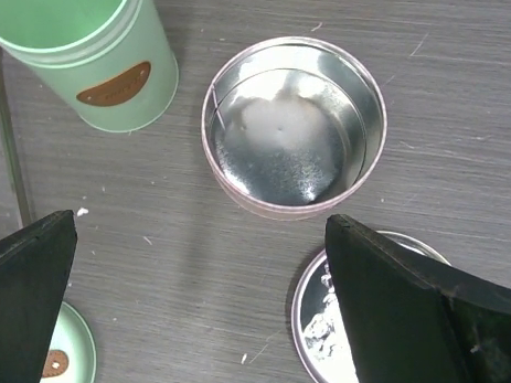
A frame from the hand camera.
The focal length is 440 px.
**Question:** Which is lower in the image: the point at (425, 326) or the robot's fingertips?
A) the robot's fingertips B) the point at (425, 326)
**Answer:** B

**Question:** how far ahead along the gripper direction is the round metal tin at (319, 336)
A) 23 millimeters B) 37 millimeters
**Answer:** B

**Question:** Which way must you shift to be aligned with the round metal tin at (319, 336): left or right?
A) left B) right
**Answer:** B

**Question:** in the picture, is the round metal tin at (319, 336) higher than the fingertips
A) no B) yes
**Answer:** A

